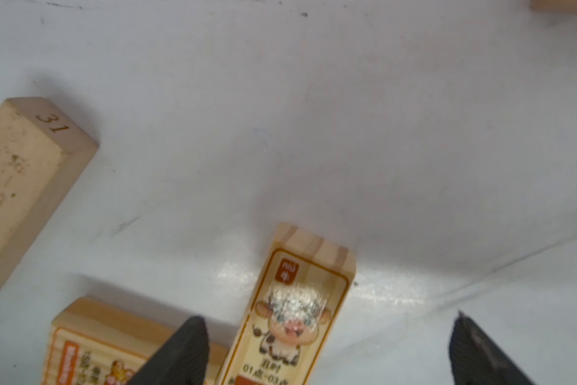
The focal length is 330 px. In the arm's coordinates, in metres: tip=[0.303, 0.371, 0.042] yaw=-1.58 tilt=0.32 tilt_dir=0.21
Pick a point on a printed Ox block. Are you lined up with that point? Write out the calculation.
Printed Ox block: at (289, 323)
Where the gripper would land: (327, 303)
Error right in the image ≈ -0.013 m
Error up in the image ≈ -0.007 m
Image right, in the arm's axes = (cos(yaw), sin(yaw)) = (cos(-1.58), sin(-1.58)) = (-0.009, -1.000)
Image up, in the arm's axes = (-sin(yaw), cos(yaw)) = (1.000, -0.009)
Move = error right × image right + error up × image up = -0.013 × (-0.009, -1.000) + (-0.007) × (1.000, -0.009) = (-0.007, 0.013) m
Goal = tip + move = (0.303, 0.371) + (-0.007, 0.013) = (0.296, 0.384) m
Distance to move = √((-0.007)² + 0.013²) = 0.015 m
Lined up (within 0.02 m)? 0.015 < 0.02, so yes
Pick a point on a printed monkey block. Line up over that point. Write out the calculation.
Printed monkey block: at (91, 358)
Where the gripper would land: (327, 303)
Error right in the image ≈ -0.083 m
Error up in the image ≈ -0.023 m
Image right, in the arm's axes = (cos(yaw), sin(yaw)) = (cos(-1.58), sin(-1.58)) = (-0.009, -1.000)
Image up, in the arm's axes = (-sin(yaw), cos(yaw)) = (1.000, -0.009)
Move = error right × image right + error up × image up = -0.083 × (-0.009, -1.000) + (-0.023) × (1.000, -0.009) = (-0.022, 0.083) m
Goal = tip + move = (0.303, 0.371) + (-0.022, 0.083) = (0.281, 0.454) m
Distance to move = √((-0.022)² + 0.083²) = 0.086 m
Lined up already (within 0.02 m)? 0.086 ≥ 0.02, so no
